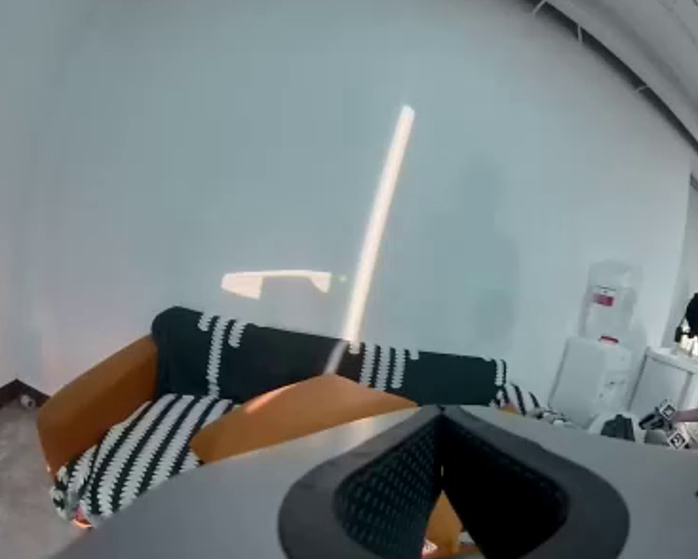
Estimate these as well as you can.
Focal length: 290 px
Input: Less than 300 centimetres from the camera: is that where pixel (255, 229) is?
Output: yes
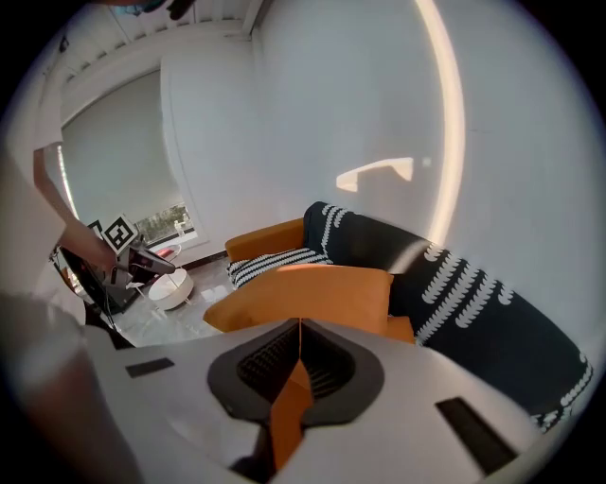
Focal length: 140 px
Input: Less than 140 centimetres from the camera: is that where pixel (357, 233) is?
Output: yes
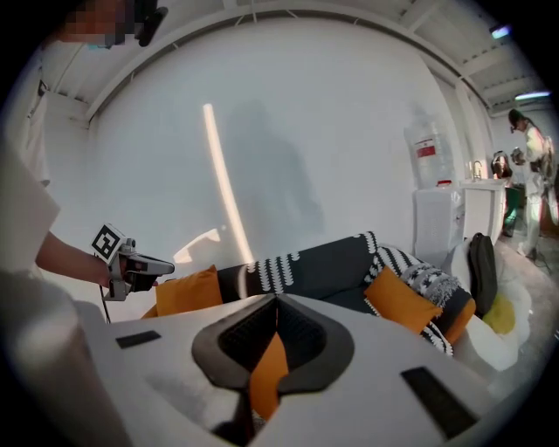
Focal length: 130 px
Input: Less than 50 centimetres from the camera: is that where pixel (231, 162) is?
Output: no
